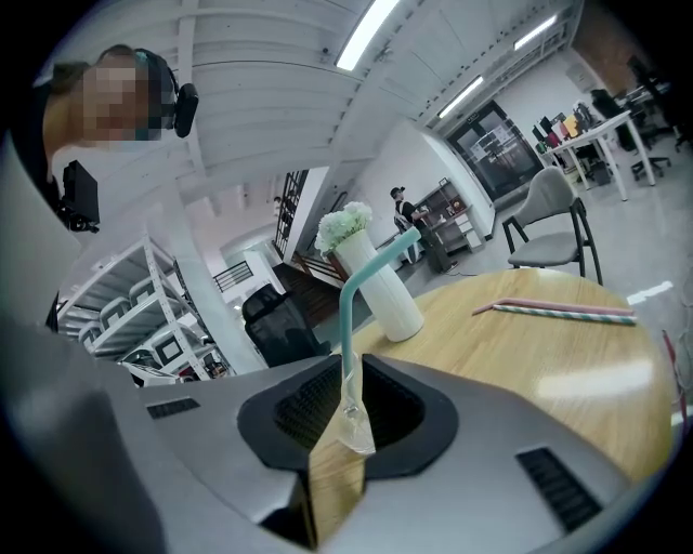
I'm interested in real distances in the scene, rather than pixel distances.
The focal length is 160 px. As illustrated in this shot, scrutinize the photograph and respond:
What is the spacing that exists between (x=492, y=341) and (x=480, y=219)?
10.867 feet

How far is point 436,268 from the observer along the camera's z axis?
8.615 ft

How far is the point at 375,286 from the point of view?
31.9cm

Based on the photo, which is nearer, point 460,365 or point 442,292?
point 460,365

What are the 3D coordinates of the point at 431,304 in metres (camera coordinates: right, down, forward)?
(0.212, 0.075, 0.390)

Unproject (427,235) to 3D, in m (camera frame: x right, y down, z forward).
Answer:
(1.280, -0.657, 2.484)

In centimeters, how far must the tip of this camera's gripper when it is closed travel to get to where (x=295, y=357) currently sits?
113.6

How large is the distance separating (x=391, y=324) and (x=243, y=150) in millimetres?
2587

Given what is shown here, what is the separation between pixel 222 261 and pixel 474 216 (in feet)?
26.620

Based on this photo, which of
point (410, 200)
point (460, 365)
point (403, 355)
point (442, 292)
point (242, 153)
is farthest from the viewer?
point (410, 200)

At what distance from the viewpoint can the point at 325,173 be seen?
281.4cm

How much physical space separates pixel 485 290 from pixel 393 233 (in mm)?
3826

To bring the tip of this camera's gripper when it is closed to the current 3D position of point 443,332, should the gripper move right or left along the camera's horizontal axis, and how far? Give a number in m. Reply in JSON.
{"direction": "right", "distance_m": 0.174}

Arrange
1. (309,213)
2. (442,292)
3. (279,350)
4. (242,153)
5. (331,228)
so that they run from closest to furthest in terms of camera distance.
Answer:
(331,228) → (442,292) → (279,350) → (242,153) → (309,213)

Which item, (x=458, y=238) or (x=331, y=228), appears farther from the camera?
(x=458, y=238)

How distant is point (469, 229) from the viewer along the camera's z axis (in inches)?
91.48

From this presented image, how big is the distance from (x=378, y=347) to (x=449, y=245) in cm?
342.5

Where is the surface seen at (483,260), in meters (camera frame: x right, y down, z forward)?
(1.968, -0.224, 1.993)

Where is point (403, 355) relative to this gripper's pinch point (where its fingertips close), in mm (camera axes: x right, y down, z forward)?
(107, 93, 167)

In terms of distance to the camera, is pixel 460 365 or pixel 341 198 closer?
pixel 460 365

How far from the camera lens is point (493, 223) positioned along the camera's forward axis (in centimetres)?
278.4

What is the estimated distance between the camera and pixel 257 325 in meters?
1.089

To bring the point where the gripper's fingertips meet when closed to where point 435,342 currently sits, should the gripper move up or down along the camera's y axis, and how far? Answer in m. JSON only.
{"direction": "down", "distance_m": 0.061}

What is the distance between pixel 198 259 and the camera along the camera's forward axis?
1233 millimetres

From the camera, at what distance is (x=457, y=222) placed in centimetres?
239.9

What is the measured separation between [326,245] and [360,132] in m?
3.271

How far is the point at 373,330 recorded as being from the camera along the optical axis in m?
0.480
